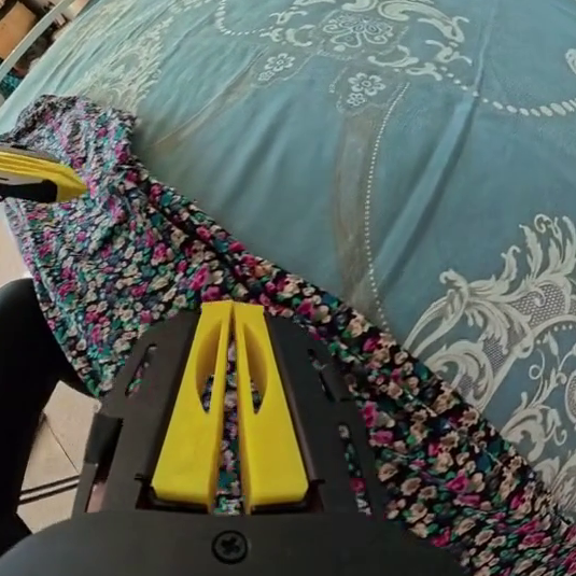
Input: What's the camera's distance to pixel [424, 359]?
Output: That's 0.195 metres.
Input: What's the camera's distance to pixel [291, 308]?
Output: That's 0.208 metres.
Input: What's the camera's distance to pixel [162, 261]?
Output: That's 0.242 metres.
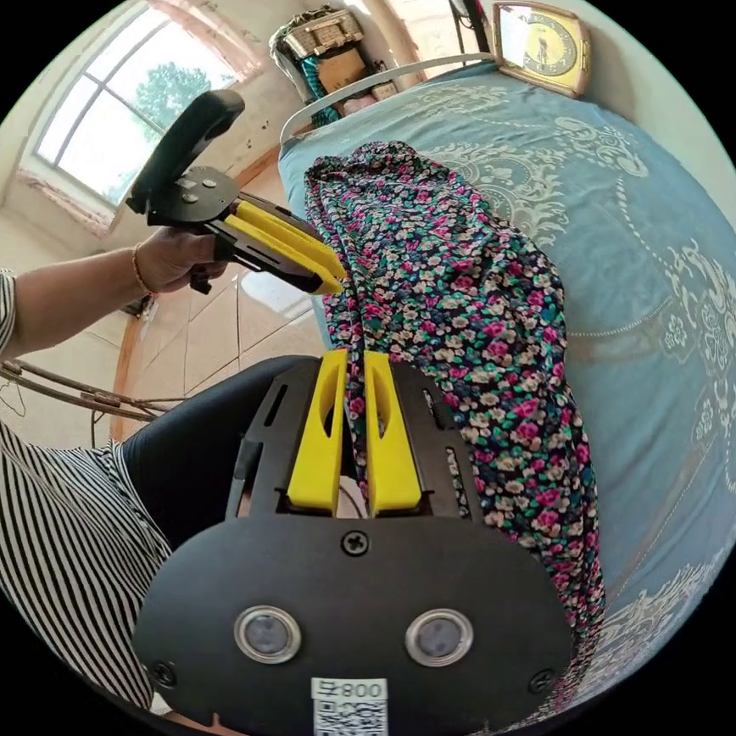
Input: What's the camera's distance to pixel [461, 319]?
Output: That's 0.202 metres.
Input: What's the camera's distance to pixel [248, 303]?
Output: That's 1.198 metres.
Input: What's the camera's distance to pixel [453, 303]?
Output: That's 0.208 metres.
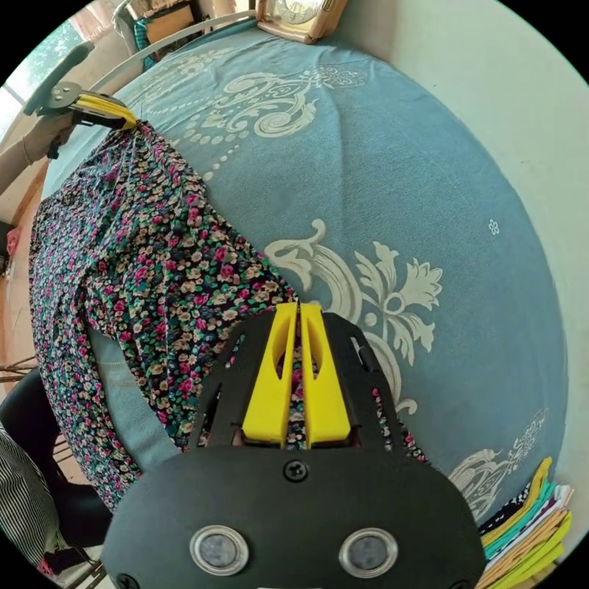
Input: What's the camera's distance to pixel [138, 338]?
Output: That's 0.169 metres.
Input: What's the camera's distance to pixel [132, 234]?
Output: That's 0.188 metres.
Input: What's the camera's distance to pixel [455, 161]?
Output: That's 0.191 metres.
